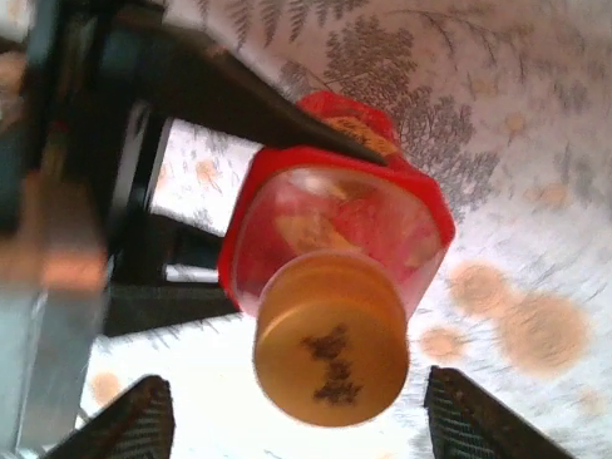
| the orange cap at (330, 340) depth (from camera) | 87 mm |
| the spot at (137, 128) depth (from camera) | 130 mm |
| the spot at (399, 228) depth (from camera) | 129 mm |
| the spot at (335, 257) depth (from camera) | 95 mm |
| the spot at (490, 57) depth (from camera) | 291 mm |
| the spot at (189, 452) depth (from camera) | 329 mm |
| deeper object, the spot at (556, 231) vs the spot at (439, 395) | the spot at (556, 231) |
